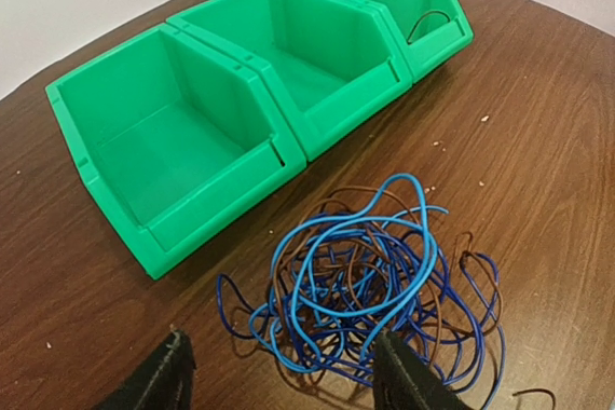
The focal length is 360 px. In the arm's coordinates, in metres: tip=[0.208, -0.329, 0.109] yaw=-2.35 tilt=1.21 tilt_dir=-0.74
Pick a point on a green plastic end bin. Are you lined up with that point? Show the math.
Green plastic end bin: at (179, 139)
Where the gripper would land if lowered vertically: (300, 397)
Offset right in the image ≈ -0.097 m
Offset up in the image ≈ 0.198 m
Image right, in the arm's axes = (cos(yaw), sin(yaw)) = (cos(-2.35), sin(-2.35)) = (-0.703, -0.711)
Image up, in the arm's axes = (-sin(yaw), cos(yaw)) = (0.711, -0.703)
Move = offset right · image right + offset up · image up = -0.097 · (-0.703, -0.711) + 0.198 · (0.711, -0.703) = (0.209, -0.070) m
Target = tip + move = (0.208, -0.329) + (0.209, -0.070) = (0.417, -0.399) m
Distance to move = √(0.209² + (-0.070)²) = 0.220 m
Lined up (within 0.02 m)? 0.220 ≥ 0.02, so no
